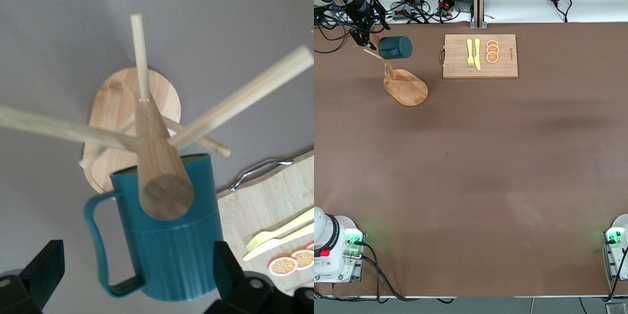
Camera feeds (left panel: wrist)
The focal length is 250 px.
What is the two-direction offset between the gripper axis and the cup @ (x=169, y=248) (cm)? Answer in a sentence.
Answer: To center the cup @ (x=169, y=248) on the tool axis, the gripper moves 2.0 cm to the right and 0.3 cm up.
